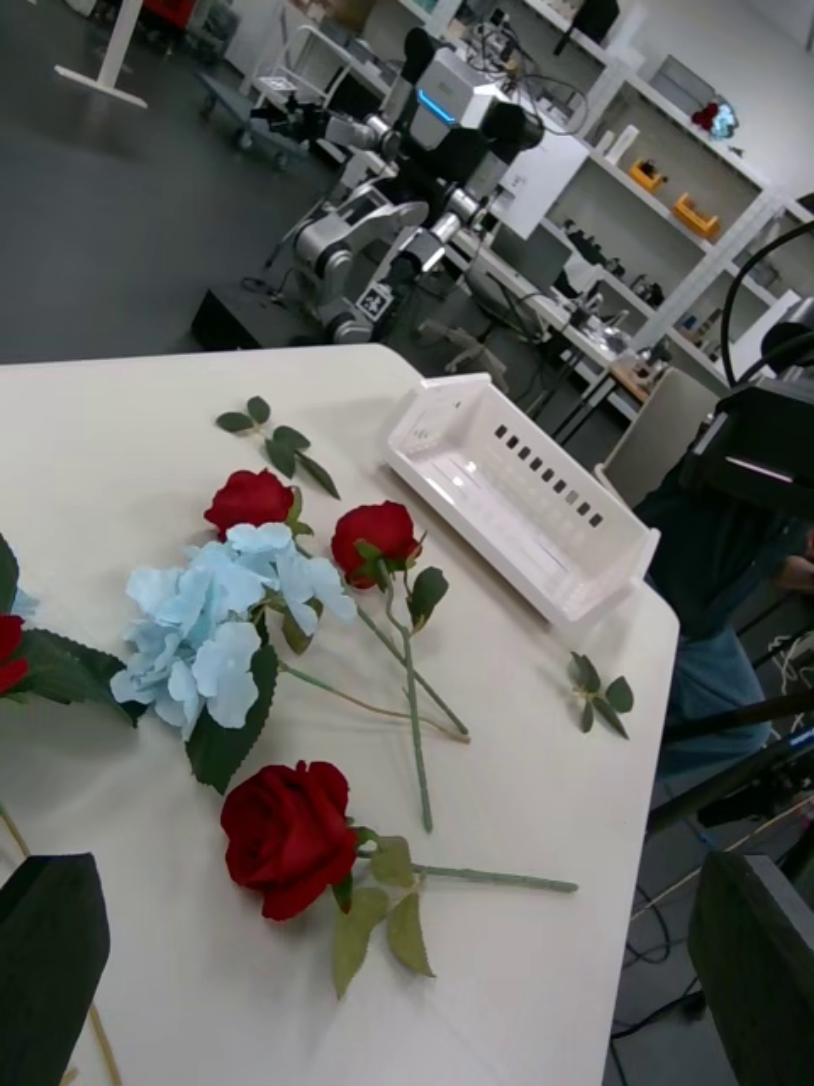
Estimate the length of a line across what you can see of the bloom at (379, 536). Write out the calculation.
Real span ~ 8.5 cm
Opposite edges: (338, 562), (410, 518)
Apparent span = sqrt((410 - 338)**2 + (562 - 518)**2) = 84 px
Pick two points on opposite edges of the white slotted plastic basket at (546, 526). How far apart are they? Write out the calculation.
Real span ~ 36.3 cm
Opposite edges: (408, 396), (623, 596)
Apparent span = sqrt((623 - 408)**2 + (596 - 396)**2) = 294 px
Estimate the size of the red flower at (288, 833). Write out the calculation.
Real span ~ 7.9 cm
Opposite edges: (280, 766), (299, 911)
Apparent span = sqrt((299 - 280)**2 + (911 - 766)**2) = 146 px
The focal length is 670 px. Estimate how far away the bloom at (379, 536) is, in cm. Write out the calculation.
Distance = focal length * real span / apparent span = 670 * 8.5 / 84 = 67.8 cm
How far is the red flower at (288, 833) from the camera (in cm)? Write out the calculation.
Distance = focal length * real span / apparent span = 670 * 7.9 / 146 = 36.3 cm
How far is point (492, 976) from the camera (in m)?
0.448
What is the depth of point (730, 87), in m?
4.885
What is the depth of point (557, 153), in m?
2.774
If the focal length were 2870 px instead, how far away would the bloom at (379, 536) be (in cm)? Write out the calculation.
Distance = focal length * real span / apparent span = 2870 * 8.5 / 84 = 290.4 cm
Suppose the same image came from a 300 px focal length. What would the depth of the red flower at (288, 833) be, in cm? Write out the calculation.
Distance = focal length * real span / apparent span = 300 * 7.9 / 146 = 16.2 cm
